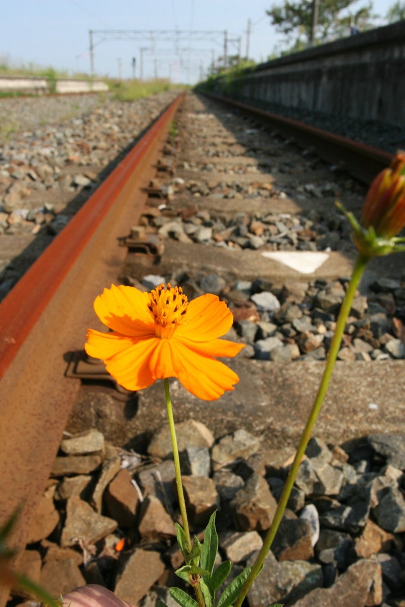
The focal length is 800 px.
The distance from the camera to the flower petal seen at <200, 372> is 12.3in.
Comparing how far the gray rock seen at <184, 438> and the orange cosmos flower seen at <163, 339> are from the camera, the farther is the gray rock.
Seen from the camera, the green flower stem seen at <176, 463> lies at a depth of 12.6in.
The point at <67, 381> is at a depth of 22.8in.
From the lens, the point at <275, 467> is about 21.8in away.
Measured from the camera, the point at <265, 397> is 24.1in away.
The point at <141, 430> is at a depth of 23.1in.
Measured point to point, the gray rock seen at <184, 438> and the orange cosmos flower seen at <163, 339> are 10.3in apart.
